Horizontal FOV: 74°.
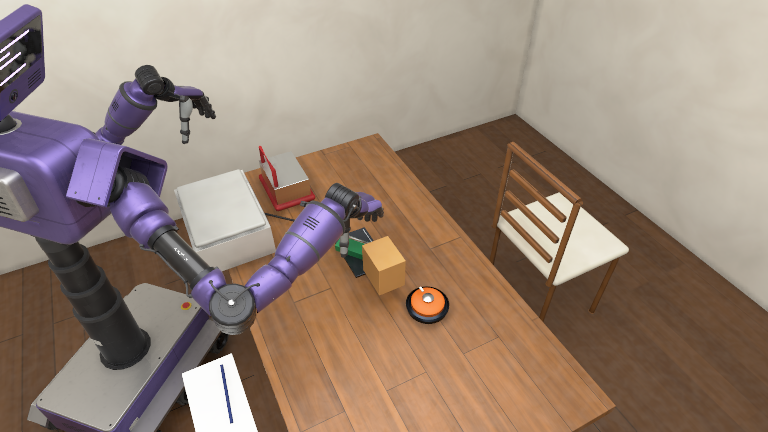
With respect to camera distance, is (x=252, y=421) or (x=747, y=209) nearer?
(x=252, y=421)

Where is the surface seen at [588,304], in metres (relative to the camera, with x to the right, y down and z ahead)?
(1.082, 0.468, 2.692)

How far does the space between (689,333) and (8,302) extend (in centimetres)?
355.2

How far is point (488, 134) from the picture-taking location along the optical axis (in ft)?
12.522

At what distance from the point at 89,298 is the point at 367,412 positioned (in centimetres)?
112.0

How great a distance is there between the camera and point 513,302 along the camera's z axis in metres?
1.799

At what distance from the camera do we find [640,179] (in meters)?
3.120

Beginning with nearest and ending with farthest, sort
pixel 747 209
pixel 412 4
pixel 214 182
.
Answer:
pixel 214 182
pixel 747 209
pixel 412 4

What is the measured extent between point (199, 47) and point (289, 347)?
1.697 m

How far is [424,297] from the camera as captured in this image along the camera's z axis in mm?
1745

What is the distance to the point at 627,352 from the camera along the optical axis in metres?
2.485

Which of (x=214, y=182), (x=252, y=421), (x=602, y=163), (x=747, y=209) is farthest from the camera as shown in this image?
(x=602, y=163)

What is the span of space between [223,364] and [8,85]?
99.3 cm

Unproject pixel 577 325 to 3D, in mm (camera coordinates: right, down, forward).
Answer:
(988, 559, 2598)

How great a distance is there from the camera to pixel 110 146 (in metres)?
1.387

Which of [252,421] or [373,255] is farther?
[373,255]

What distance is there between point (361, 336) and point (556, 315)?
4.454 feet

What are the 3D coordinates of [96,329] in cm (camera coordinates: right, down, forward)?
(-110.5, 43.6, 195.6)

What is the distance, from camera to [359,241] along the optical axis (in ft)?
6.287

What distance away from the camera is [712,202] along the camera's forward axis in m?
2.736

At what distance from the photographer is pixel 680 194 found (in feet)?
9.511

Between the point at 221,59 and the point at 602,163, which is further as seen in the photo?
the point at 602,163

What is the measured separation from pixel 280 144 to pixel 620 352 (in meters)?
2.229
